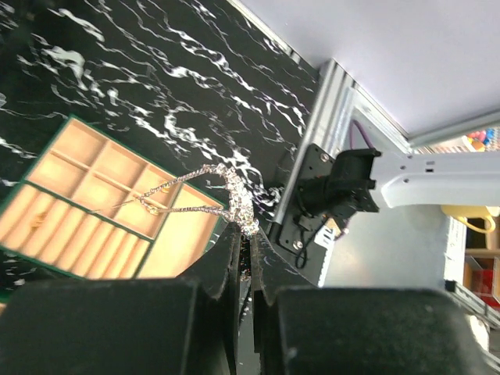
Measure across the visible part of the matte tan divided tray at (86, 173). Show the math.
Actual size ~ 15.0 cm
Edges: (77, 275), (145, 160)
Size in the image = sqrt((145 - 77)**2 + (275 - 160)**2) = 134 px
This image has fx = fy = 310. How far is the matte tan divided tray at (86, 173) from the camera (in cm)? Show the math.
Depth = focal length * actual size / size in the image = 310 * 15.0 / 134 = 34.7 cm
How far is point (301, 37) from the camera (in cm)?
61.3
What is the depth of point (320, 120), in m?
0.587
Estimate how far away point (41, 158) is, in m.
0.319
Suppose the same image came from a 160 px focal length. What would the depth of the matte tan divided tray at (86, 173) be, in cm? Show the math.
Depth = focal length * actual size / size in the image = 160 * 15.0 / 134 = 17.9 cm
